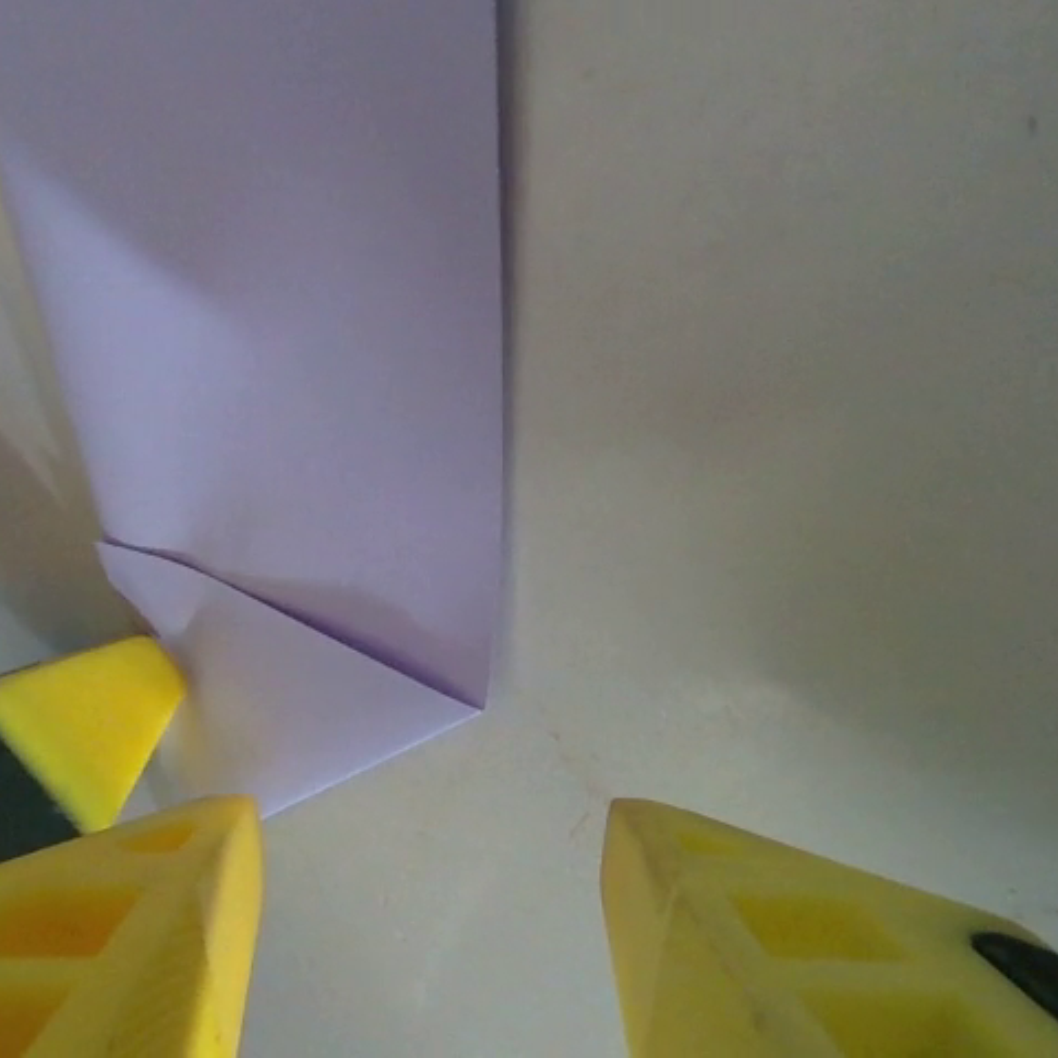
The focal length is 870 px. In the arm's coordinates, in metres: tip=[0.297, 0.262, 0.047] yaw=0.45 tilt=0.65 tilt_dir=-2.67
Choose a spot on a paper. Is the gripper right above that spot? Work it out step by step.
Paper: at (252, 188)
Spot straight below the gripper: (587, 682)
Error right in the image: about -0.057 m
Error up in the image: about 0.061 m
Image right, in the arm's axes = (cos(yaw), sin(yaw)) = (cos(0.45), sin(0.45)) = (0.900, 0.435)
Image up, in the arm's axes = (-sin(yaw), cos(yaw)) = (-0.435, 0.900)
Move = error right * image right + error up * image up = -0.057 * (0.900, 0.435) + 0.061 * (-0.435, 0.900) = (-0.078, 0.030) m
Goal = tip + move = (0.297, 0.262) + (-0.078, 0.030) = (0.219, 0.292) m
Distance to move = sqrt((-0.078)^2 + 0.030^2) = 0.084 m
Lined up (within 0.02 m)? 0.084 >= 0.02, so no
